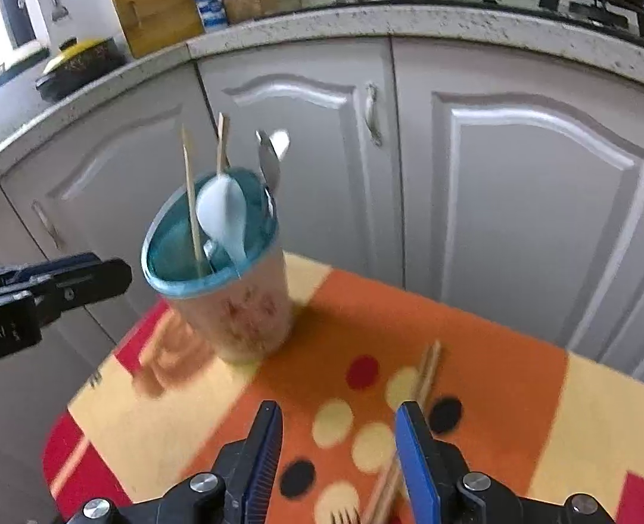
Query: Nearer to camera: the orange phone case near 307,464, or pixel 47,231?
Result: can't see any orange phone case
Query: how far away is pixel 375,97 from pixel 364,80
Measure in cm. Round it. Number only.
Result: 3
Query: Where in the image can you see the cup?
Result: 234,302
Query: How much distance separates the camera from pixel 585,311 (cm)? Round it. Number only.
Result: 52
